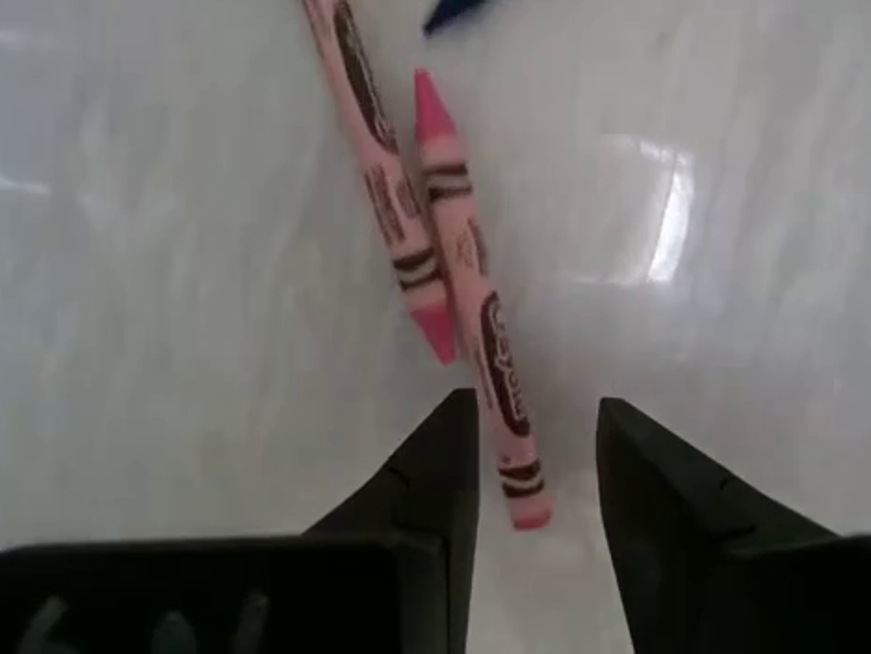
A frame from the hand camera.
(1) Along the approach direction, how far must the gripper still advance to reach the pink crayon at pixel (476, 339)? Spell it out.
Solution: One centimetre.
(2) which way in the cam pic up or down so the jaws face the pink crayon at pixel (476, 339)
Solution: Up.
(3) State the lateral offset of the pink crayon at pixel (476, 339) with respect to the gripper tips. Spell it out.
Solution: Left: one centimetre.
